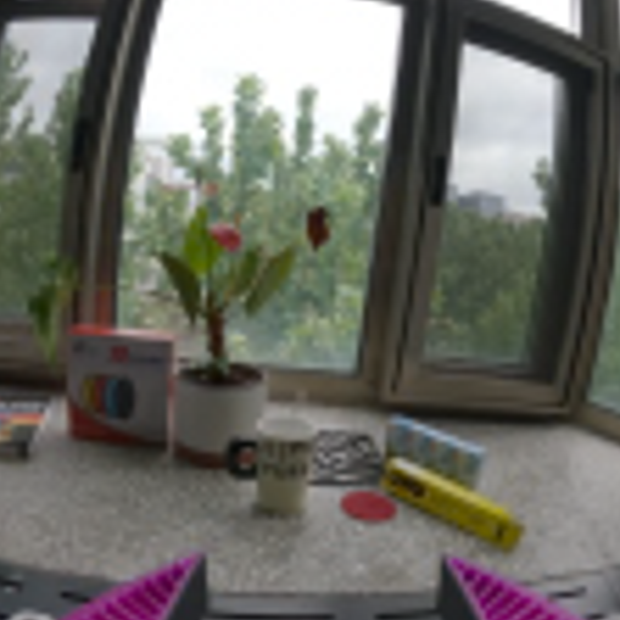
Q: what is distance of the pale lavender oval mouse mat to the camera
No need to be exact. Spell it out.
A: Not visible.
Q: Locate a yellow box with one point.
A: x=449, y=494
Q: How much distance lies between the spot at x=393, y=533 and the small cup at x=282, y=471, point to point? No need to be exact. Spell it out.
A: Nineteen centimetres.
